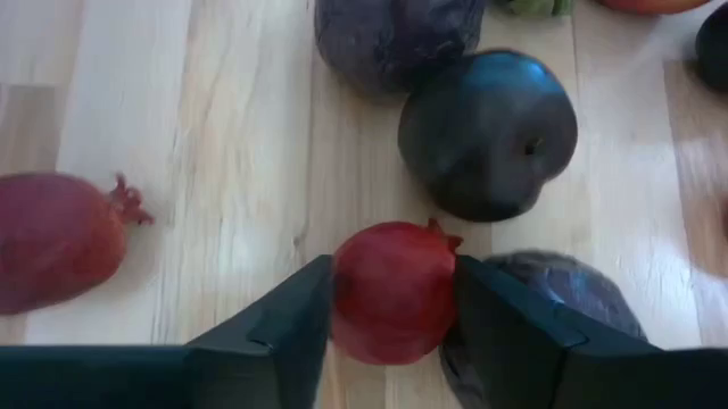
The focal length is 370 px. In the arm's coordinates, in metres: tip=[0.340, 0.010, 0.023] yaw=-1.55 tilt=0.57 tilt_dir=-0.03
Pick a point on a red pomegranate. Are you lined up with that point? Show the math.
Red pomegranate: pixel (390, 291)
Going straight down, the gripper lands at: (400, 272)
Gap right in the picture ≈ -0.003 m
Gap up in the picture ≈ -0.005 m
Picture right, in the arm's axes = (cos(yaw), sin(yaw)) = (cos(-1.55), sin(-1.55)) = (0.021, -1.000)
Picture up, in the arm's axes = (-sin(yaw), cos(yaw)) = (1.000, 0.021)
Move = gap right · picture right + gap up · picture up = -0.003 · (0.021, -1.000) + (-0.005) · (1.000, 0.021) = (-0.005, 0.003) m
Target = tip + move = (0.340, 0.010) + (-0.005, 0.003) = (0.335, 0.013) m
Length of the move = √((-0.005)² + 0.003²) = 0.006 m
Lined up (within 0.02 m)? 0.006 < 0.02, so yes
